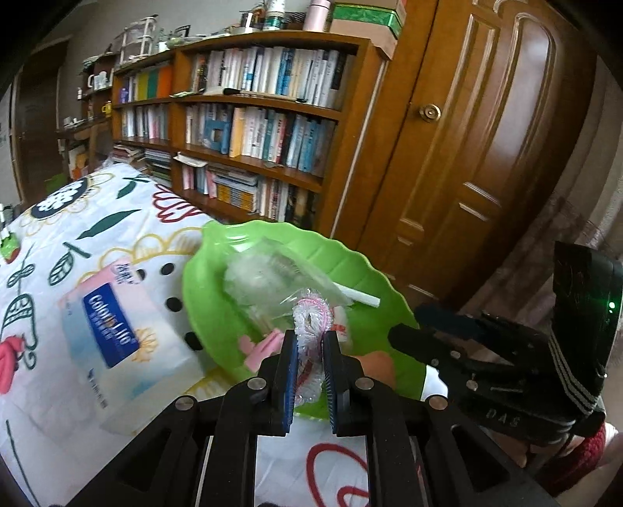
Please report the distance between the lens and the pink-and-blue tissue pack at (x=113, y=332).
About 12.0 centimetres.

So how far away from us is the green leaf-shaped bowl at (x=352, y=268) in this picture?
About 25.3 centimetres.

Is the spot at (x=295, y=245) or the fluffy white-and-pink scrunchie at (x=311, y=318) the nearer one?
The fluffy white-and-pink scrunchie at (x=311, y=318).

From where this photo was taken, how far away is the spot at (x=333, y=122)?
About 66.8 centimetres.

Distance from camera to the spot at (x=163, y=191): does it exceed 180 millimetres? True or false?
True.

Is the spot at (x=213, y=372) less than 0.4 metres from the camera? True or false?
True.

